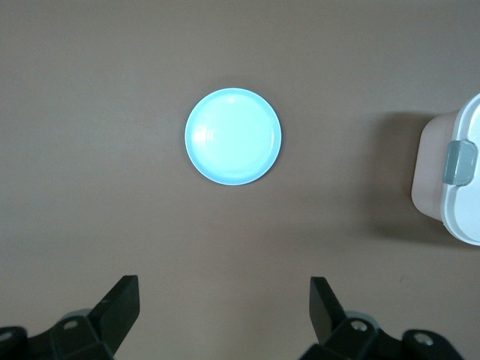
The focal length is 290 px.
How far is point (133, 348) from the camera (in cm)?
62.7
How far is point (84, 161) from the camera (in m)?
0.590
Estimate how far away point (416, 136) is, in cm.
57.2
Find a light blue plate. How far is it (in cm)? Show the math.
Location: (232, 130)
Endpoints: (233, 88), (233, 184)
Size in the image = 184 - 88 = 96 px
Physical size ≈ 18.6 cm
Distance from the camera = focal length × physical size / size in the image = 290 × 18.6 / 96 = 56.2 cm
